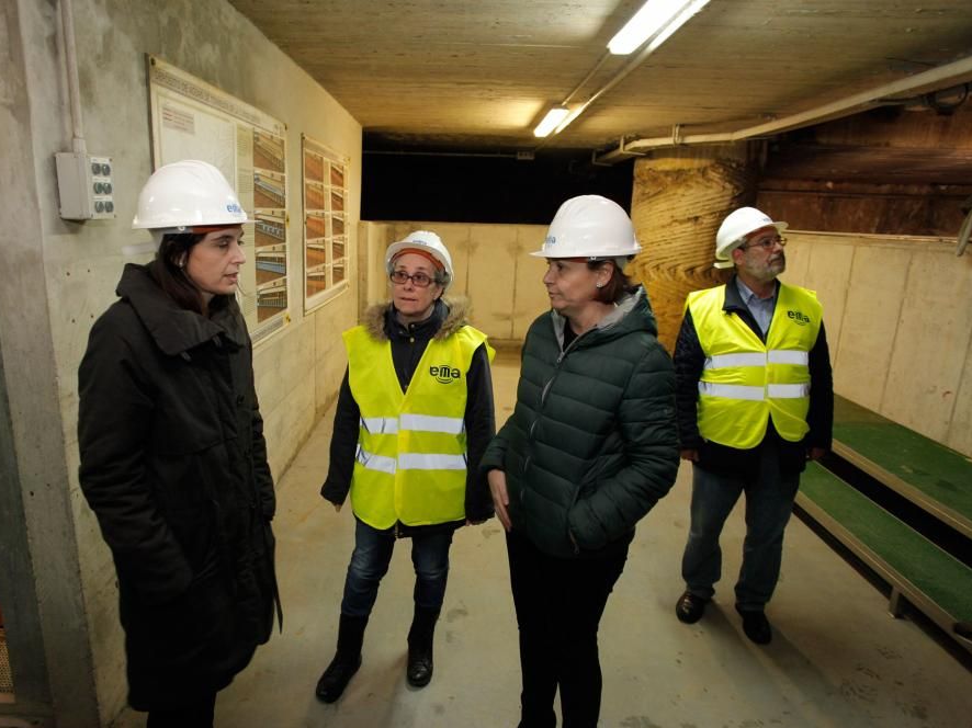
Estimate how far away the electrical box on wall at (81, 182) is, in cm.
155.5
